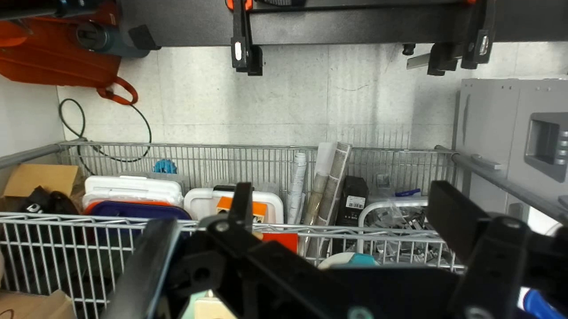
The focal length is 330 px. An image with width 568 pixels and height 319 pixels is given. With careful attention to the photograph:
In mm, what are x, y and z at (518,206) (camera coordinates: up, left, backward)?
(-111, -552, -766)

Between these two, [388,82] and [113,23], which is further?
[388,82]

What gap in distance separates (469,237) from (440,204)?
0.024 m

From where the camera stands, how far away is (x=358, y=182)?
1.015m

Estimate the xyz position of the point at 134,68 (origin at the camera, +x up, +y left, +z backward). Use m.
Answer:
(0.330, 0.539, -1.178)

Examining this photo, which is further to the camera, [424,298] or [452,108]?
[452,108]

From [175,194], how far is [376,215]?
597 mm

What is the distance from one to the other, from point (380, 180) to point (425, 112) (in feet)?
1.004

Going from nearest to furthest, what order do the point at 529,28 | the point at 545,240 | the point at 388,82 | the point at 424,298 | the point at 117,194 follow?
1. the point at 424,298
2. the point at 545,240
3. the point at 529,28
4. the point at 117,194
5. the point at 388,82

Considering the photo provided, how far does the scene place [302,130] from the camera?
1.182 metres

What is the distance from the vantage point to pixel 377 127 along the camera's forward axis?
3.798ft

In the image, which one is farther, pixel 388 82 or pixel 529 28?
pixel 388 82

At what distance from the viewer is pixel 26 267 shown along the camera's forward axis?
1.927 ft

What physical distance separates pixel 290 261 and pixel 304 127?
1.103m

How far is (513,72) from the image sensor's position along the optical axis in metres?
1.081

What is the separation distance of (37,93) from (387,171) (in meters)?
1.246

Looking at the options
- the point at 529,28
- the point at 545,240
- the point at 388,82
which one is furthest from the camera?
the point at 388,82

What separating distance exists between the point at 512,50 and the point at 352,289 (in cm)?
129.1

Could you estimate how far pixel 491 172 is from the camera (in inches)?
33.20

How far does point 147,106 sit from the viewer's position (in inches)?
47.63

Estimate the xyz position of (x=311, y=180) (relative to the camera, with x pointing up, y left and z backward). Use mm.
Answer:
(-71, -96, -1097)

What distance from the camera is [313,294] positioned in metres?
0.073

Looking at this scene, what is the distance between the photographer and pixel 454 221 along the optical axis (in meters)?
0.137
